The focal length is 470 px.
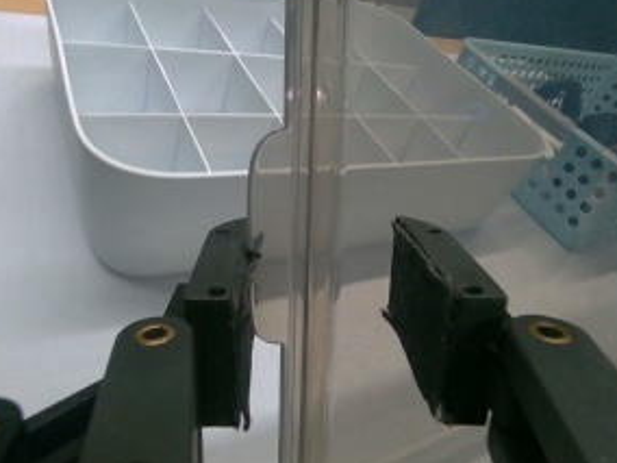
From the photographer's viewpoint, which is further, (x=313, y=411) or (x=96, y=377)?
(x=96, y=377)

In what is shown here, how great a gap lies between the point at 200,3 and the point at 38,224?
23.2 cm

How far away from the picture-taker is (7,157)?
27.2 centimetres

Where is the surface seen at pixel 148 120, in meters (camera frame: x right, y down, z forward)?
(-0.089, -0.061, 0.254)

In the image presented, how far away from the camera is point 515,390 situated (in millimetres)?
66

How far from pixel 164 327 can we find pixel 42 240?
0.685 ft

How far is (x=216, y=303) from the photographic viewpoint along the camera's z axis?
7.1 cm

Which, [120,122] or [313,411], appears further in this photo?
[120,122]

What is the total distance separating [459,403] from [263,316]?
0.127 ft

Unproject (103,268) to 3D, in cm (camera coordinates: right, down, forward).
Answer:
(-10.7, 1.9, 23.9)

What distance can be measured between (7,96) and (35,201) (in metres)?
0.11

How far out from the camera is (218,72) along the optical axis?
34.1 centimetres

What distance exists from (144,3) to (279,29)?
0.11m

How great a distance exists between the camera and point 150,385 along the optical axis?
0.187 ft

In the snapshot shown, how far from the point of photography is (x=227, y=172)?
0.667 ft

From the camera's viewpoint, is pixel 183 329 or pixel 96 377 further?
pixel 96 377

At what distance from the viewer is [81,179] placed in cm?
21.0

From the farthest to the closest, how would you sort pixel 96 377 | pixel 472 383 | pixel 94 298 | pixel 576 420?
pixel 94 298 → pixel 96 377 → pixel 472 383 → pixel 576 420

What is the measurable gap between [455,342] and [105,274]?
0.20 m

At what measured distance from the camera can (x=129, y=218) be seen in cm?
20.6

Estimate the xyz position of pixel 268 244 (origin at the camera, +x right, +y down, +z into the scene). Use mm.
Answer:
(-8, 3, 94)

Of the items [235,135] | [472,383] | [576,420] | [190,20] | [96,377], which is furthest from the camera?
[190,20]

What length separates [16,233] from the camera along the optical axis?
9.31 inches
